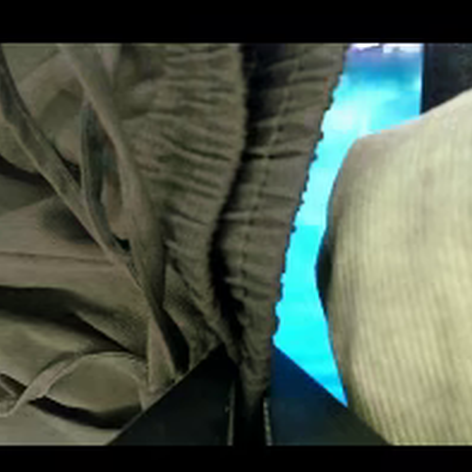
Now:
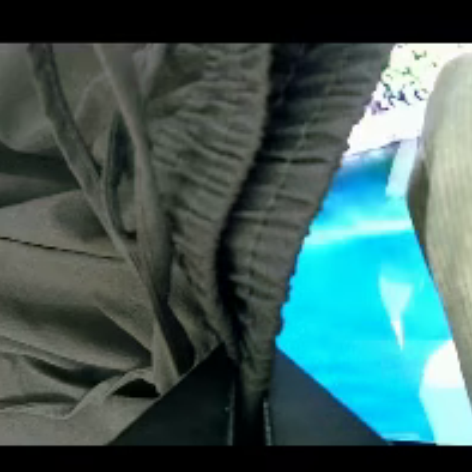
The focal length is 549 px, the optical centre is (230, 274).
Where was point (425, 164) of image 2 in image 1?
[329, 246]
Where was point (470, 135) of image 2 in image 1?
[368, 229]
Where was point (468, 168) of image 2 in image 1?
[364, 261]
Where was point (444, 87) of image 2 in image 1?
[349, 173]
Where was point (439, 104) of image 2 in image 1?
[344, 190]
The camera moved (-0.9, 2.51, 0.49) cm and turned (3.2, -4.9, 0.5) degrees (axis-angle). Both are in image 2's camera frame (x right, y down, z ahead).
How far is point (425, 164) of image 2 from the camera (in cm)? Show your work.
Same point in image 1: (329, 246)
Lens distortion: small
Without the rotation = (329, 246) rotated by (-3.2, 4.9, -0.5) degrees = (378, 275)
Parallax in y = 275 - 164 = 111 px
Pixels from centre = 275 - 274 = 1 px
Depth = (focal length * move down - pixels from centre * move ahead) / parallax = (549 * 2.51 - 1 * 0.49) / 111 = (1377.99 - 0.49) / 111 = 1377.5 / 111 = 12.4 cm
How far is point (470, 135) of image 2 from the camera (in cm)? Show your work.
Same point in image 1: (368, 229)
Lens distortion: small
Without the rotation = (368, 229) rotated by (-3.2, 4.9, -0.5) degrees = (418, 258)
Parallax in y = 258 - 135 = 123 px
Pixels from centre = 258 - 274 = -16 px
Depth = (focal length * move down - pixels from centre * move ahead) / parallax = (549 * 2.51 - (-16) * 0.49) / 123 = (1377.99 - (-7.84)) / 123 = 1385.83 / 123 = 11.3 cm
